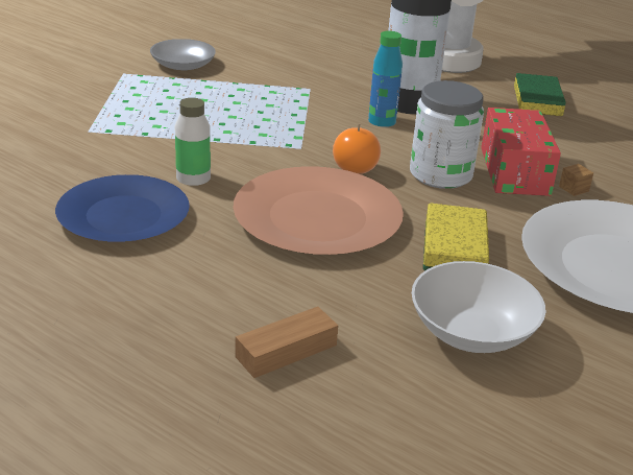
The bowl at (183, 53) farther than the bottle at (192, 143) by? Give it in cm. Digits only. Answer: 38.7
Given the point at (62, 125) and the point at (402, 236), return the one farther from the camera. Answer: point at (62, 125)
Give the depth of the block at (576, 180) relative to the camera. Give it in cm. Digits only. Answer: 118.4
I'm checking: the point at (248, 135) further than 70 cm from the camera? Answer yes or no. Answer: yes
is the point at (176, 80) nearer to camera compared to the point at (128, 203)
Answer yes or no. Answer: no
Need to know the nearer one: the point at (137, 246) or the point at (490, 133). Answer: point at (137, 246)
